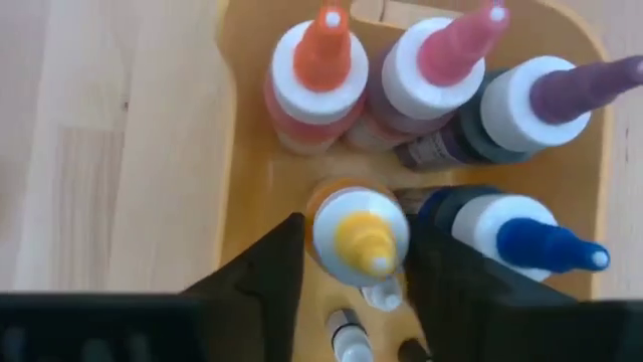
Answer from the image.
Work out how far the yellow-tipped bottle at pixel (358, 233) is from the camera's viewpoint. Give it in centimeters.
Depth: 8.2cm.
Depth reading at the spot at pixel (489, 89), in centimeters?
10.4cm, roughly.
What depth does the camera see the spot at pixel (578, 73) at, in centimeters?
Roughly 8.4cm from the viewpoint.
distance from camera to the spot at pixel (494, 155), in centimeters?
Close to 11.0cm.
